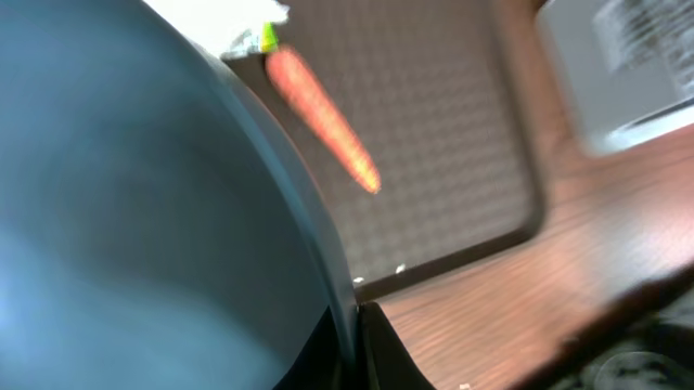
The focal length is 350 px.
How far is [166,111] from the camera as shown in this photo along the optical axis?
120 millimetres

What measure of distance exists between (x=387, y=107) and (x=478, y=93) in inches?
4.00

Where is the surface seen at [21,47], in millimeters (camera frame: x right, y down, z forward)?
(-108, -49, 115)

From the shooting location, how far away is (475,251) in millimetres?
324

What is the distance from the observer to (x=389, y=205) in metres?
0.304

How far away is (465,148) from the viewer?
0.334 metres

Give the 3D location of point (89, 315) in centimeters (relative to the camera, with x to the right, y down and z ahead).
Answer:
(-10.8, 5.0, 14.4)

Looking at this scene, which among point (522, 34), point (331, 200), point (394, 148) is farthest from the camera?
point (522, 34)

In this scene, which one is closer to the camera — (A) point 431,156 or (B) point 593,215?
(A) point 431,156

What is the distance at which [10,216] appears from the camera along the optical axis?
0.138 metres

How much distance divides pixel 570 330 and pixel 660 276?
147 millimetres

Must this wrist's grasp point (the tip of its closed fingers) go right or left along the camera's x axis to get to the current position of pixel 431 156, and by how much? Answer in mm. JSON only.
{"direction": "right", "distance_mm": 75}

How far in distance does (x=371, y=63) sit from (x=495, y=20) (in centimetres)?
15.9

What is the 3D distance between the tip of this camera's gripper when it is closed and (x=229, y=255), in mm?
53

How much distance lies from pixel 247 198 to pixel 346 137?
0.168 meters

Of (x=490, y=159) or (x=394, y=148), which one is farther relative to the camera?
(x=490, y=159)

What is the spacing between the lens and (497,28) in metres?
0.367

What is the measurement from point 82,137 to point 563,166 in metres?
0.407

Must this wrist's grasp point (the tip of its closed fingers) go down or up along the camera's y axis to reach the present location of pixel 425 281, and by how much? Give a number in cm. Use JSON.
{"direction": "down", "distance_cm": 4.0}

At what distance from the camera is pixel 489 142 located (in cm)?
34.3

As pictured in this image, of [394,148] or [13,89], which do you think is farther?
[394,148]

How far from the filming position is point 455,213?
1.059 ft

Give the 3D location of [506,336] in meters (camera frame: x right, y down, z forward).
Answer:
(0.147, 0.132, 0.327)

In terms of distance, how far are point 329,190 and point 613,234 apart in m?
0.324

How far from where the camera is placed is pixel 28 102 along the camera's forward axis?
0.408ft

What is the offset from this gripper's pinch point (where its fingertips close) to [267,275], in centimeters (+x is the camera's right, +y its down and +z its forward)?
(-2.7, -0.6, 2.6)

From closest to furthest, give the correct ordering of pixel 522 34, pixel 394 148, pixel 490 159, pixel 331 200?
pixel 331 200 < pixel 394 148 < pixel 490 159 < pixel 522 34
